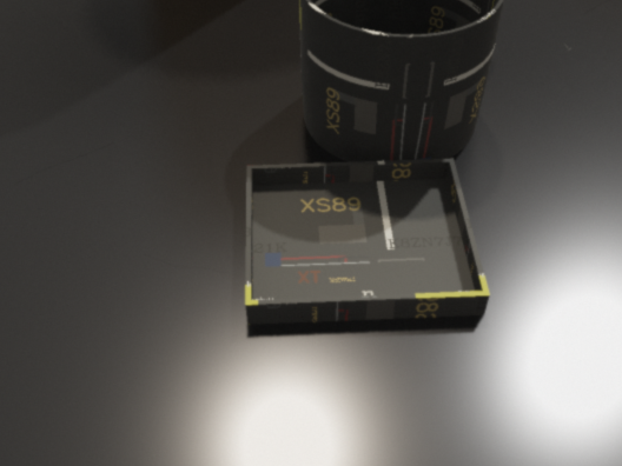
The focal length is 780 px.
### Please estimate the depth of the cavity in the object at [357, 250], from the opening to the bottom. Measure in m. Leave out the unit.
0.008

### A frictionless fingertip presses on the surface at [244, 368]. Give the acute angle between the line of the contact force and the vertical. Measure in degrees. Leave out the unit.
0

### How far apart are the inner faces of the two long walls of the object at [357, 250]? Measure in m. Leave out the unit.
0.060

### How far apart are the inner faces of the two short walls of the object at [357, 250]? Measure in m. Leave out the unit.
0.071

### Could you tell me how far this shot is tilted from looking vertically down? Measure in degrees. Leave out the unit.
44

